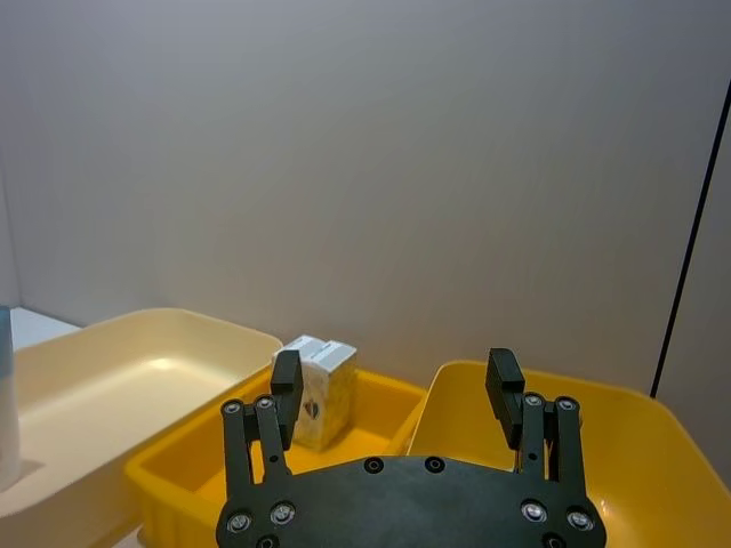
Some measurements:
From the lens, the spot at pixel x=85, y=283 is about 716 mm away.
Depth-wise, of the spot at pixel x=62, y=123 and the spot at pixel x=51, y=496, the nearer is the spot at pixel x=51, y=496.
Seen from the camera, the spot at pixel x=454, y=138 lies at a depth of 431 mm.
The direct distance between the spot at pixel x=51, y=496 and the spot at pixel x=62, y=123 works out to 556 mm.
